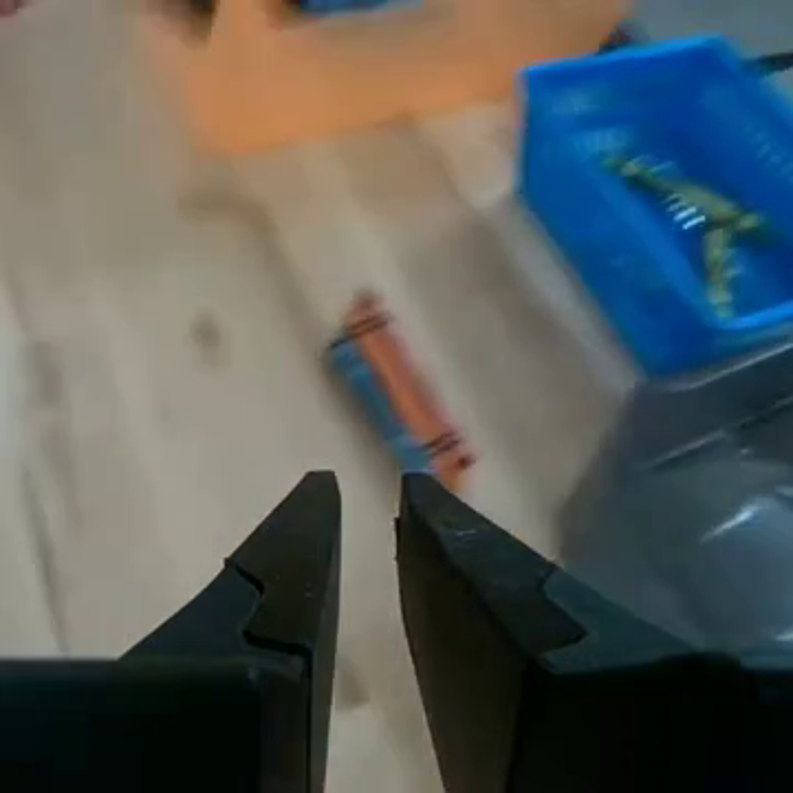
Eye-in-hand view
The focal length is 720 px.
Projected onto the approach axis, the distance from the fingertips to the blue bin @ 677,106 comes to 28.9 centimeters.
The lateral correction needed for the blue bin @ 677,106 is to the right.
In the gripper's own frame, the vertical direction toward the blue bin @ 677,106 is up.
